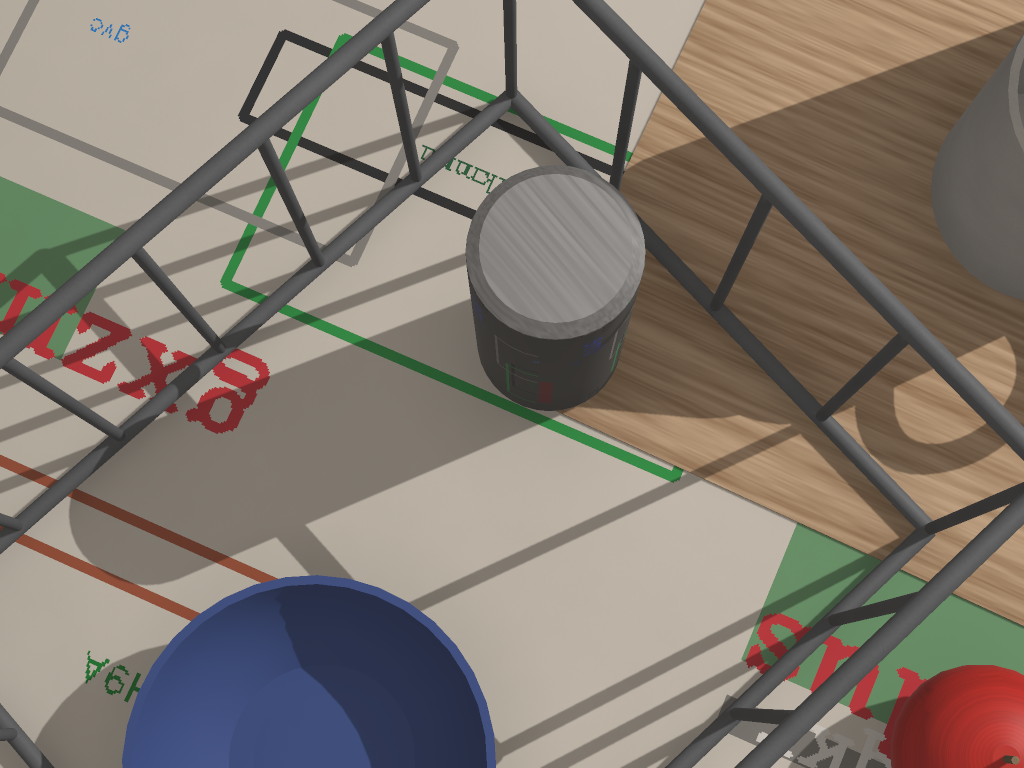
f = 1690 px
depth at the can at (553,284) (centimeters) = 49.2
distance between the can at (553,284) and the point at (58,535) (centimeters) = 23.2
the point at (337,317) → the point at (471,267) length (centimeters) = 14.4
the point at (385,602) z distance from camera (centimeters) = 57.0
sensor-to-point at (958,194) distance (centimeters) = 60.0
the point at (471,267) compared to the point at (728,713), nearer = point at (471,267)
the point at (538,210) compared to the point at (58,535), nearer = point at (538,210)
